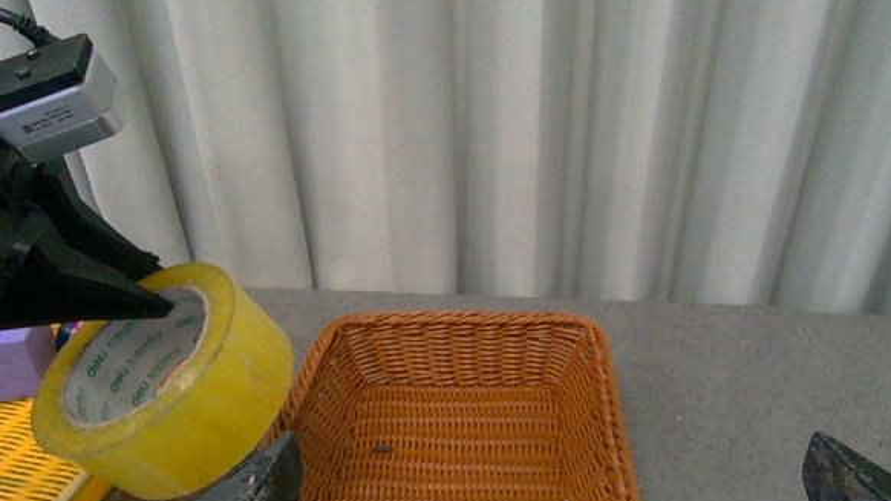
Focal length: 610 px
fingertips to the roll @ (158, 403) along approach axis ... 0.12 metres.
sideways alignment to the roll @ (158, 403) ... Left by 0.15 metres.
